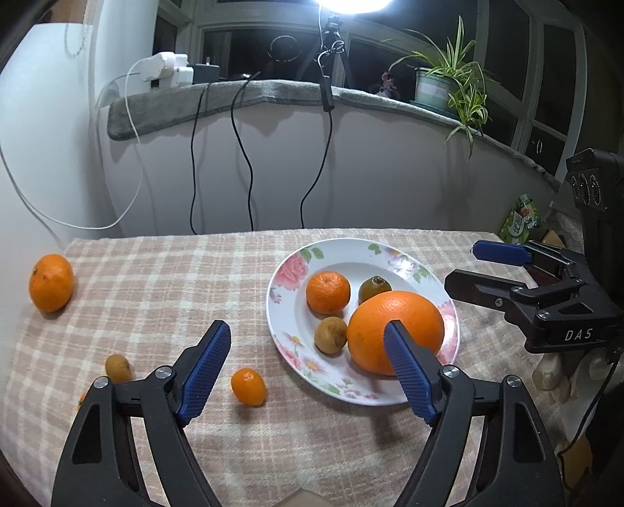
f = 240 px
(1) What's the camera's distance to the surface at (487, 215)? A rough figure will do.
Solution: 61 cm
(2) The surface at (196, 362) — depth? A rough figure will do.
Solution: 8 cm
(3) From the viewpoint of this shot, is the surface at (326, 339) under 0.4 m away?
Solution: Yes
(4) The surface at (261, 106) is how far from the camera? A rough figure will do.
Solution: 34 cm
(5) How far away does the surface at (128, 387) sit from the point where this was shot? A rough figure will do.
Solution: 6 cm
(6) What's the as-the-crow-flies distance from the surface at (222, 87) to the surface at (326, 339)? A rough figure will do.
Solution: 40 cm
